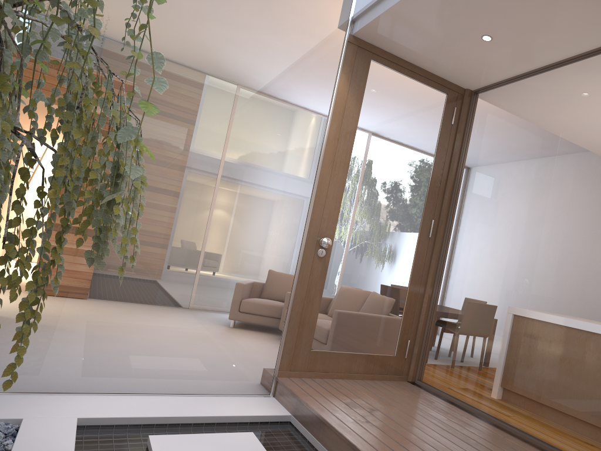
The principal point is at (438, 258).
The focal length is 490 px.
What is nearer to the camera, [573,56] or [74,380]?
[74,380]

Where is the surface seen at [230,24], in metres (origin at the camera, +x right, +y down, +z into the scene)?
(-1.33, -1.46, 3.08)

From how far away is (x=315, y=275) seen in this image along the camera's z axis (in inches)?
138

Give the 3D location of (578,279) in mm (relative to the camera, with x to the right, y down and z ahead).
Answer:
(821, 123, 2907)

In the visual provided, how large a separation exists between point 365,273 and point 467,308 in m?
0.82

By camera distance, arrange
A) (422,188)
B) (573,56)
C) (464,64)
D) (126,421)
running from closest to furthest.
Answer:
(126,421), (573,56), (464,64), (422,188)

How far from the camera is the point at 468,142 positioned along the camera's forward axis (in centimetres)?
407

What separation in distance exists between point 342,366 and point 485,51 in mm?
2465

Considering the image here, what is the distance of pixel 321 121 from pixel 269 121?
0.37m

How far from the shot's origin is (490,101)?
3924mm

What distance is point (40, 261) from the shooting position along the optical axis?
1.07 meters

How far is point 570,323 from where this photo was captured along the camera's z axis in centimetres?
290

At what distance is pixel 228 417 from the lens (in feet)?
9.44

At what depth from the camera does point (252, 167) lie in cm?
322

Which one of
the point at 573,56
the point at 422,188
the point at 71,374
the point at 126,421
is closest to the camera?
the point at 126,421

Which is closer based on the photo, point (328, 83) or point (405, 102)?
point (328, 83)

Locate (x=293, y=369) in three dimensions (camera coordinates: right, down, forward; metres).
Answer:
(-1.01, 0.77, 3.47)

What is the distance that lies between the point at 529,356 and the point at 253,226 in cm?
199

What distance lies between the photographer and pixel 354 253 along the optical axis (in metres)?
3.68

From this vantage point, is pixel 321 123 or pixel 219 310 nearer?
pixel 219 310

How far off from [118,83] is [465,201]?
2398 mm

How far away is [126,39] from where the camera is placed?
2779 mm

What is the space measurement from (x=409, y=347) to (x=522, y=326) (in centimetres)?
116
